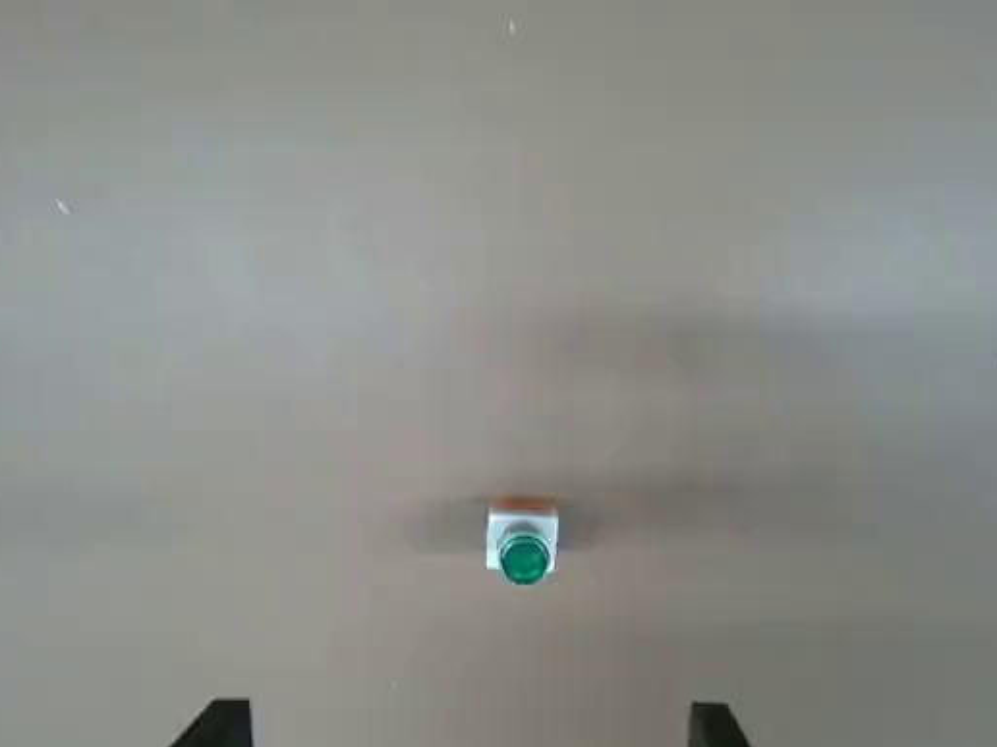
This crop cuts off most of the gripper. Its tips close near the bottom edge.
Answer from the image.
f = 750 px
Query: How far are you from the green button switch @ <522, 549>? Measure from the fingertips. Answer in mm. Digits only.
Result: 223
